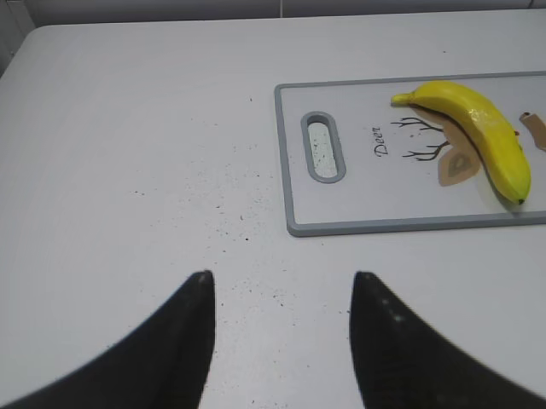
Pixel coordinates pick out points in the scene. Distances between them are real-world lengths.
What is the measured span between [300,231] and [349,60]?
0.922ft

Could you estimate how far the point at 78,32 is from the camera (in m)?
0.607

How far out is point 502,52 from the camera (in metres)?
0.560

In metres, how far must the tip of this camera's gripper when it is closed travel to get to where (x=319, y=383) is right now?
0.219

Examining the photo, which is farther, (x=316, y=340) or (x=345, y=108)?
(x=345, y=108)

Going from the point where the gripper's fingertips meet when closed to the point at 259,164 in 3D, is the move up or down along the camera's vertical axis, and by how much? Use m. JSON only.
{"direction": "up", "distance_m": 0.062}

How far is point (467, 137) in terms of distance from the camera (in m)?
0.450

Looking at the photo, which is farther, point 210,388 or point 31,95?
point 31,95

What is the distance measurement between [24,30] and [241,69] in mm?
335

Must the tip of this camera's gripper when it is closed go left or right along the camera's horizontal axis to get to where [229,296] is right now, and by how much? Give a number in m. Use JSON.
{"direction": "left", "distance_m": 0.041}

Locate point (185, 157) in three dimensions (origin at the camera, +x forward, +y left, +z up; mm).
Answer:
(452, 97, 38)

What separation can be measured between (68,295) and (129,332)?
0.311 meters

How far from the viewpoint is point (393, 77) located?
534 mm

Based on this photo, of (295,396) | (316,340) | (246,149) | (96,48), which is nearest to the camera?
(295,396)

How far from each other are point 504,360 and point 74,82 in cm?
54.8

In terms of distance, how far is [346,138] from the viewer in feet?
1.503

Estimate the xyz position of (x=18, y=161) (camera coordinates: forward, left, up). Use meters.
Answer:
(0.450, 0.274, 0.033)

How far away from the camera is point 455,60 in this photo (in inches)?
21.72

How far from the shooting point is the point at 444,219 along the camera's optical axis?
388mm

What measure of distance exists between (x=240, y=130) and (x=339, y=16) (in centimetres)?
28.0

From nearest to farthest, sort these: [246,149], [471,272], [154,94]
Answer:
1. [471,272]
2. [246,149]
3. [154,94]

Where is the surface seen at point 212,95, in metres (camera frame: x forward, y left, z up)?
(0.516, 0.078, 0.119)

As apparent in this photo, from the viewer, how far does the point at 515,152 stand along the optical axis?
0.401m

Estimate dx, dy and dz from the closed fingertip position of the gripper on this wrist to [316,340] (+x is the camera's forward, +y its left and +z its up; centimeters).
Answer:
(20.8, -2.9, -8.3)

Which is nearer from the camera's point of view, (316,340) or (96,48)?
(316,340)

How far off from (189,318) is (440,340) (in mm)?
59

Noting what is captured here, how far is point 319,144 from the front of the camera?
45.7 centimetres
